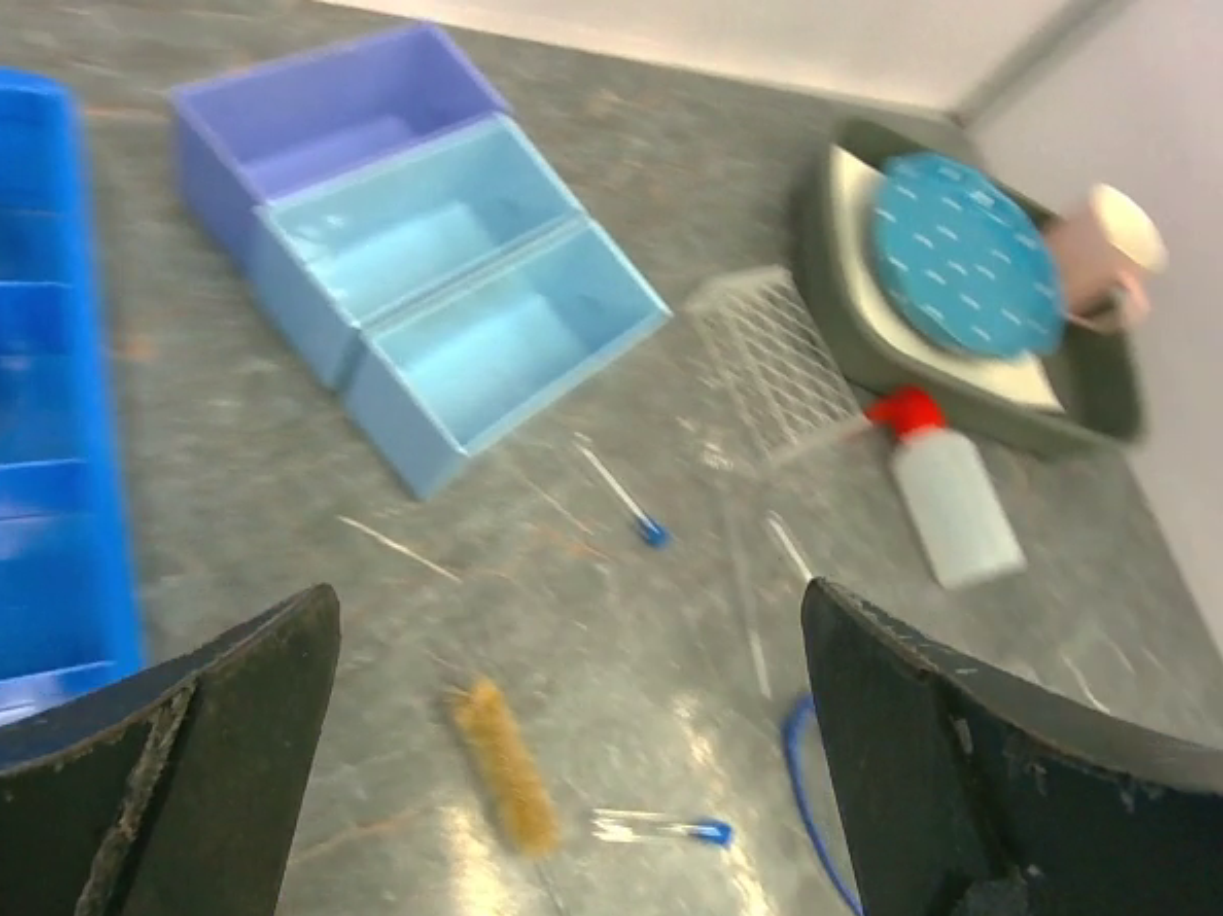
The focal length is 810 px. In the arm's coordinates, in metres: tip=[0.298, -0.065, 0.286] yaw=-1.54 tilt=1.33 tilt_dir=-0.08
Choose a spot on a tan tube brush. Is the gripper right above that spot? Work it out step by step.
Tan tube brush: at (501, 768)
Spot straight below the gripper: (339, 761)
Gap right in the picture ≈ 0.076 m
Gap up in the picture ≈ -0.001 m
Picture right, in the arm's axes = (cos(yaw), sin(yaw)) = (cos(-1.54), sin(-1.54)) = (0.031, -1.000)
Picture up, in the arm's axes = (-sin(yaw), cos(yaw)) = (1.000, 0.031)
Move = gap right × picture right + gap up × picture up = 0.076 × (0.031, -1.000) + (-0.001) × (1.000, 0.031) = (0.001, -0.076) m
Goal = tip + move = (0.298, -0.065) + (0.001, -0.076) = (0.299, -0.141) m
Distance to move = √(0.001² + (-0.076)²) = 0.076 m
Lined up (within 0.02 m)? 0.076 ≥ 0.02, so no
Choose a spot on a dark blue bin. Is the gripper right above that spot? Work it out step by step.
Dark blue bin: at (31, 597)
Spot straight below the gripper: (339, 761)
Gap right in the picture ≈ -0.138 m
Gap up in the picture ≈ 0.059 m
Picture right, in the arm's axes = (cos(yaw), sin(yaw)) = (cos(-1.54), sin(-1.54)) = (0.031, -1.000)
Picture up, in the arm's axes = (-sin(yaw), cos(yaw)) = (1.000, 0.031)
Move = gap right × picture right + gap up × picture up = -0.138 × (0.031, -1.000) + 0.059 × (1.000, 0.031) = (0.055, 0.140) m
Goal = tip + move = (0.298, -0.065) + (0.055, 0.140) = (0.353, 0.075) m
Distance to move = √(0.055² + 0.140²) = 0.150 m
Lined up (within 0.02 m)? 0.150 ≥ 0.02, so no
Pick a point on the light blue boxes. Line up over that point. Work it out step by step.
Light blue boxes: at (453, 309)
Spot straight below the gripper: (339, 761)
Gap right in the picture ≈ 0.027 m
Gap up in the picture ≈ 0.235 m
Picture right, in the arm's axes = (cos(yaw), sin(yaw)) = (cos(-1.54), sin(-1.54)) = (0.031, -1.000)
Picture up, in the arm's axes = (-sin(yaw), cos(yaw)) = (1.000, 0.031)
Move = gap right × picture right + gap up × picture up = 0.027 × (0.031, -1.000) + 0.235 × (1.000, 0.031) = (0.236, -0.020) m
Goal = tip + move = (0.298, -0.065) + (0.236, -0.020) = (0.534, -0.085) m
Distance to move = √(0.236² + (-0.020)²) = 0.237 m
Lined up before moving (within 0.02 m)? 0.237 ≥ 0.02, so no
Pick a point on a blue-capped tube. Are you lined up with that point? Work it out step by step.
Blue-capped tube: at (653, 830)
Spot straight below the gripper: (339, 761)
Gap right in the picture ≈ 0.169 m
Gap up in the picture ≈ -0.028 m
Picture right, in the arm's axes = (cos(yaw), sin(yaw)) = (cos(-1.54), sin(-1.54)) = (0.031, -1.000)
Picture up, in the arm's axes = (-sin(yaw), cos(yaw)) = (1.000, 0.031)
Move = gap right × picture right + gap up × picture up = 0.169 × (0.031, -1.000) + (-0.028) × (1.000, 0.031) = (-0.023, -0.170) m
Goal = tip + move = (0.298, -0.065) + (-0.023, -0.170) = (0.275, -0.235) m
Distance to move = √((-0.023)² + (-0.170)²) = 0.172 m
Lined up (within 0.02 m)? 0.172 ≥ 0.02, so no
